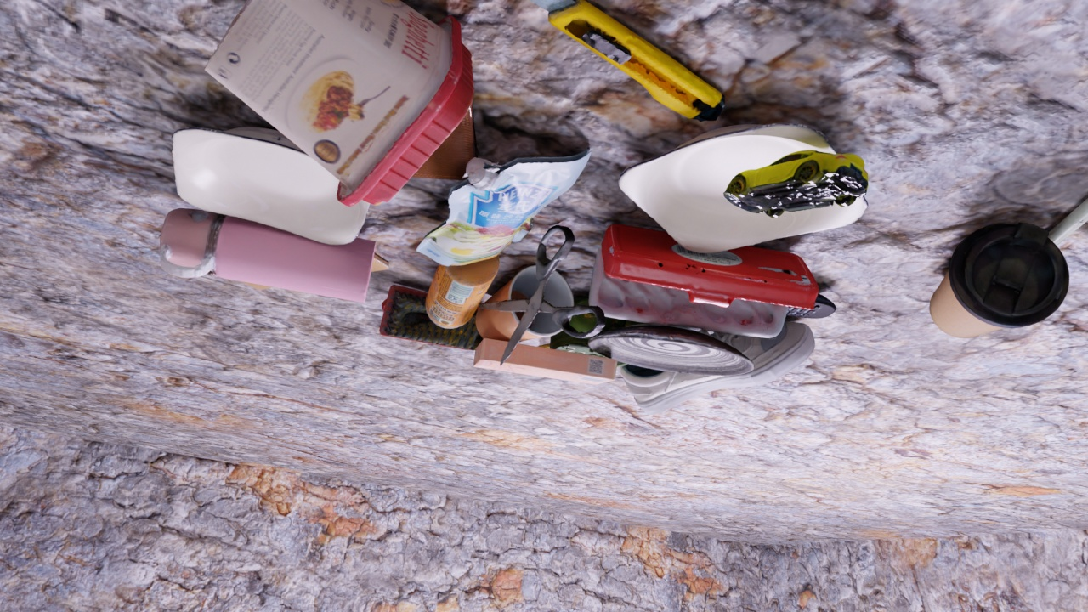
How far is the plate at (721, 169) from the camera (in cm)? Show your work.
Opposite edges: (637, 205), (862, 160)
Real span parallel to the image plane ≈ 18.3 cm
Span in pixels = √((862 − 637)² + (205 − 160)²) = 229 px
Focal length ≈ 780 px
Depth = focal length × real span ÷ span in pixels = 780 × 18.3 ÷ 229 = 62.3 cm
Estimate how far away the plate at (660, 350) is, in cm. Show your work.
Opposite edges: (588, 342), (752, 362)
Real span parallel to the image plane ≈ 17.9 cm
Span in pixels = √((752 − 588)² + (362 − 342)²) = 165 px
Depth = focal length × real span ÷ span in pixels = 780 × 17.9 ÷ 165 = 84.6 cm
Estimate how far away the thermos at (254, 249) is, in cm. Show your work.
Opposite edges: (160, 238), (370, 272)
Real span parallel to the image plane ≈ 21.1 cm
Span in pixels = √((370 − 160)² + (272 − 238)²) = 213 px
Depth = focal length × real span ÷ span in pixels = 780 × 21.1 ÷ 213 = 77.3 cm
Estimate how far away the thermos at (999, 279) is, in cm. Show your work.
Opposite edges: (933, 294), (1066, 294)
Real span parallel to the image plane ≈ 12.2 cm
Span in pixels = 1066 − 933 = 133 px
Depth = focal length × real span ÷ span in pixels = 780 × 12.2 ÷ 133 = 71.5 cm
